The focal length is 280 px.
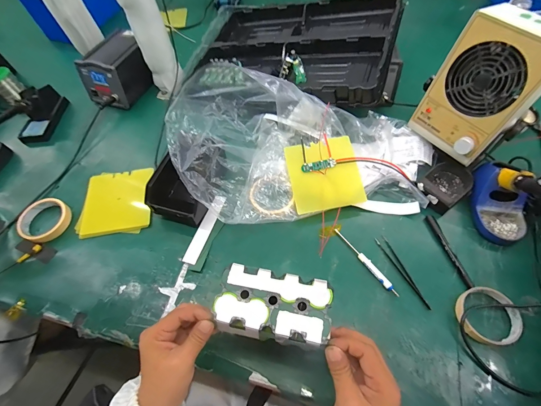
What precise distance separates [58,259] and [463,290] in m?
0.703

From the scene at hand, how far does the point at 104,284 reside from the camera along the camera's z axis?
48.2 centimetres

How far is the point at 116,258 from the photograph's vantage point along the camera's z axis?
51.1 cm

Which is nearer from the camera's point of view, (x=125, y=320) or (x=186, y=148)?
(x=125, y=320)

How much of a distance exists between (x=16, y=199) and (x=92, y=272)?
0.268 metres

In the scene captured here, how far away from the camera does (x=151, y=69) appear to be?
0.712 meters

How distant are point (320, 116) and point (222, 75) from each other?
1.011 feet

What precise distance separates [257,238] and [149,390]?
0.277 meters

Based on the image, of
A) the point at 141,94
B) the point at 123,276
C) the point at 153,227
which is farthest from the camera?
the point at 141,94

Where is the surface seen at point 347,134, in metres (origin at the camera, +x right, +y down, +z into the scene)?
(0.161, -0.142, 0.577)

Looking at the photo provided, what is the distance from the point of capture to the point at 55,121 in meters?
0.714

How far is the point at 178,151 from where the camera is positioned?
0.510 metres

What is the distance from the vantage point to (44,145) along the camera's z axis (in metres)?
0.672

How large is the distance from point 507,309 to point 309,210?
1.115 ft

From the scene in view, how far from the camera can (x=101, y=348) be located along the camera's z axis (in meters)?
0.981

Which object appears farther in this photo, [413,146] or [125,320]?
[413,146]

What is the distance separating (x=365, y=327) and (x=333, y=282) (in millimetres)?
82

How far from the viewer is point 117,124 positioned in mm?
700

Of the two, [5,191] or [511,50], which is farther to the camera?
[5,191]

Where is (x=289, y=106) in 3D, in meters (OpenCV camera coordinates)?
(0.034, -0.171, 0.493)

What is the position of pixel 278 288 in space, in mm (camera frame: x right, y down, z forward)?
(10, 103, 336)

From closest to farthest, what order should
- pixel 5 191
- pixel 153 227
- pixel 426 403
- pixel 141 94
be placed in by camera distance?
pixel 426 403
pixel 153 227
pixel 5 191
pixel 141 94

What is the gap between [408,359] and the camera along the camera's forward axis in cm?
40.8
